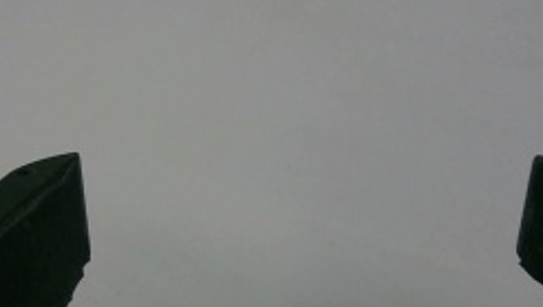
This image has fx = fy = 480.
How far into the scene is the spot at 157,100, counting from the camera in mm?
274 millimeters
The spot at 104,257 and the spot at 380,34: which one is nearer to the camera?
the spot at 104,257
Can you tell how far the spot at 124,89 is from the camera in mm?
281 millimeters
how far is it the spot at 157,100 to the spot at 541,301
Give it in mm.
210 millimeters
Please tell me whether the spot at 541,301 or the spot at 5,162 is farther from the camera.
the spot at 5,162
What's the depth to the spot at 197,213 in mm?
223 millimeters
